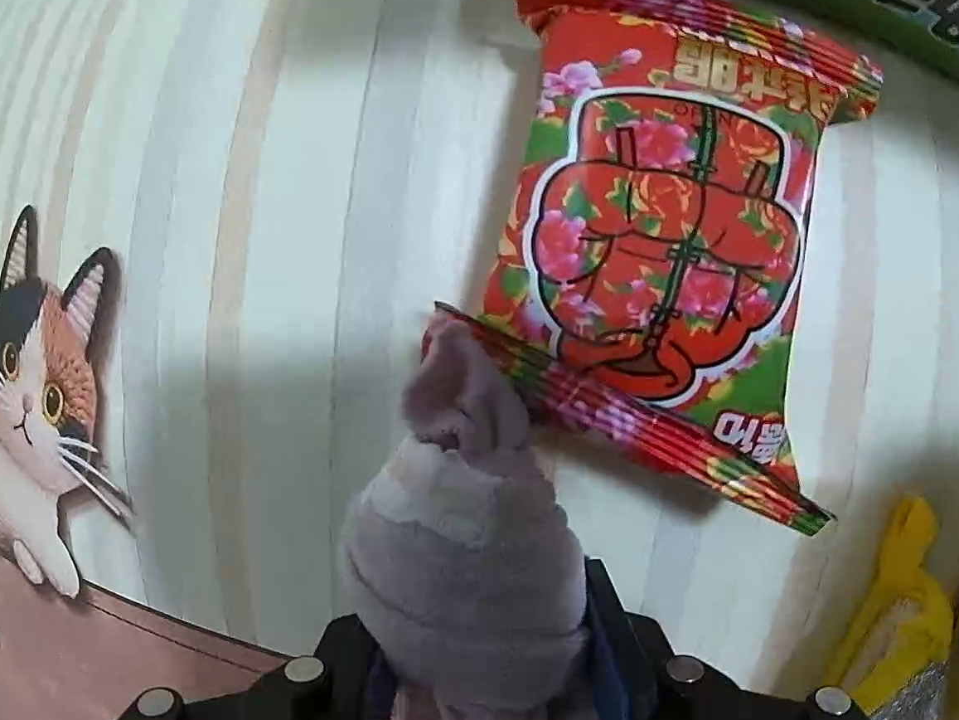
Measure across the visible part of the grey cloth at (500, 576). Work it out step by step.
True size ≈ 4.0 cm
Opposite edges: (368, 630), (579, 545)
Apparent size = √((579 - 368)² + (630 - 545)²) = 227 px
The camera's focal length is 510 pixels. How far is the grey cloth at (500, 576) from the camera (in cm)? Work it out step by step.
Depth = focal length · true size / apparent size = 510 · 4.0 / 227 = 9.0 cm
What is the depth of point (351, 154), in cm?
11.3
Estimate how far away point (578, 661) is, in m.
0.088
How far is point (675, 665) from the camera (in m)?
0.072
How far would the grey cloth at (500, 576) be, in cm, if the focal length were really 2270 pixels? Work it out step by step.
Depth = focal length · true size / apparent size = 2270 · 4.0 / 227 = 40.0 cm
